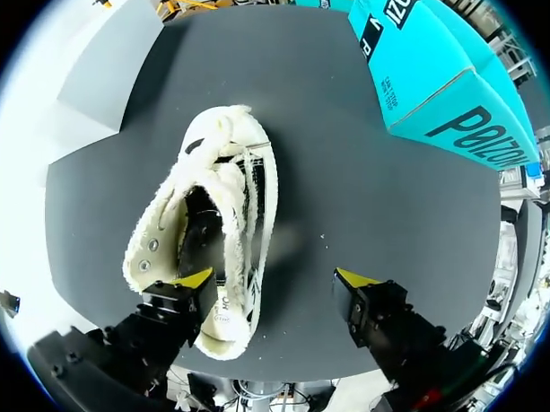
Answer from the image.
Prompt: what is distance between the spot at 386,274 and the spot at 183,267
A. 22.3 cm
B. 15.3 cm
Response: A

Prompt: Taking the spot at 128,276 as the closer one, how much farther is the spot at 154,265?
A. 0.5 cm
B. 0.2 cm
C. 1.0 cm
D. 2.1 cm
Response: D

Prompt: Tell me the distance between the camera and the spot at 344,56.
A. 20.6 cm
B. 37.5 cm
Response: A

Prompt: the spot at 376,224 further than 14 cm from cam
A. Yes
B. No
Response: A

Prompt: i need the depth for the spot at 386,274
A. 9.4 cm
B. 19.4 cm
Response: B

